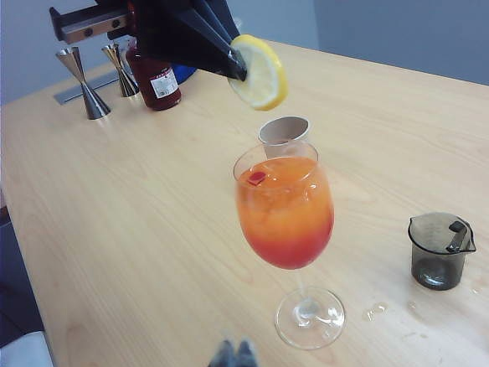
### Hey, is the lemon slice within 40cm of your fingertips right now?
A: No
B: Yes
B

